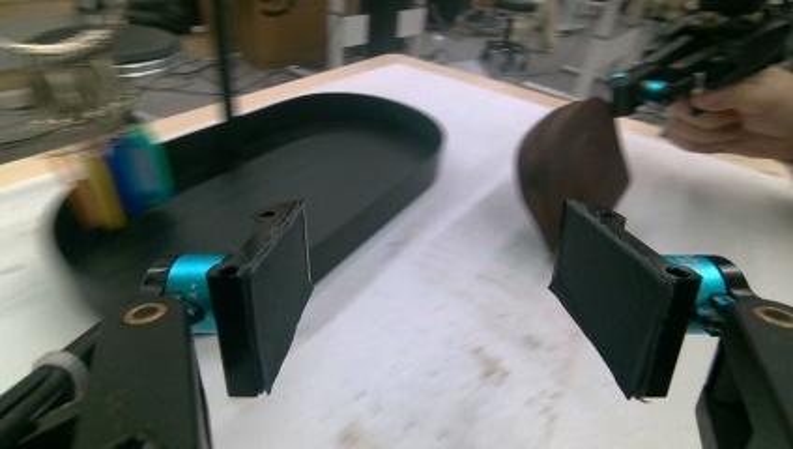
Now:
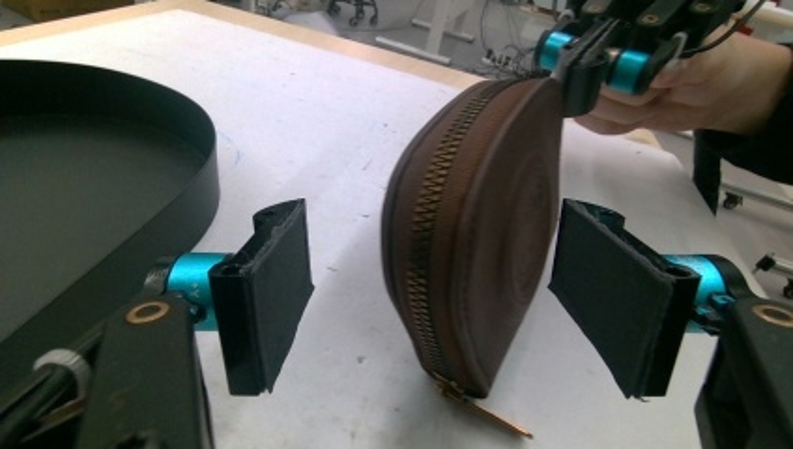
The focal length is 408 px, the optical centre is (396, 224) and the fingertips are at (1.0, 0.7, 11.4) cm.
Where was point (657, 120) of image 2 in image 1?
[744, 147]
